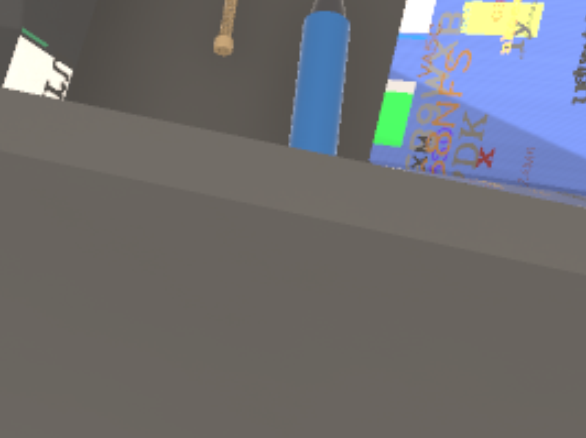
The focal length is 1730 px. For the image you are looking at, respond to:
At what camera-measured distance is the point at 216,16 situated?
1.834 ft

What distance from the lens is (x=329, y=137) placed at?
0.525 meters

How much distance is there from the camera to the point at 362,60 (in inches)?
21.80

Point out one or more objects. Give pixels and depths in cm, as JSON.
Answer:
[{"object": "bolt", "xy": [225, 40], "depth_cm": 54.8}]

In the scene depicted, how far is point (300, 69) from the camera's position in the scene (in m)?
0.539

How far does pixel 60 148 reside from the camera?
28.6cm
